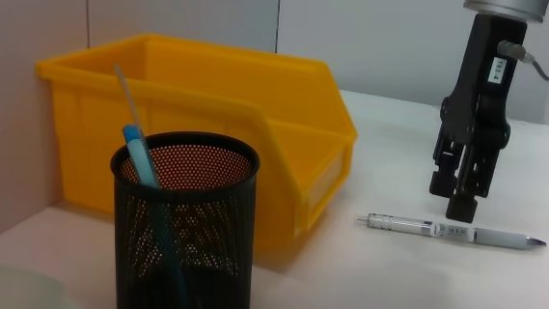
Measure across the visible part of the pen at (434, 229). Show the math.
True size: about 14.9 cm
Edges: (356, 219), (545, 245)
Size in pixels = sqrt((545 - 356)^2 + (245 - 219)^2) = 191 px
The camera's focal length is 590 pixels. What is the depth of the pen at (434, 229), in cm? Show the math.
Depth = focal length * true size / size in pixels = 590 * 14.9 / 191 = 46.0 cm
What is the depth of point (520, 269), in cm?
44.0
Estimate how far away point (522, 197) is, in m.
0.558
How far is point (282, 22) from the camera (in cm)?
86.9
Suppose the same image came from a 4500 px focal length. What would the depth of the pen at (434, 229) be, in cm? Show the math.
Depth = focal length * true size / size in pixels = 4500 * 14.9 / 191 = 351.0 cm
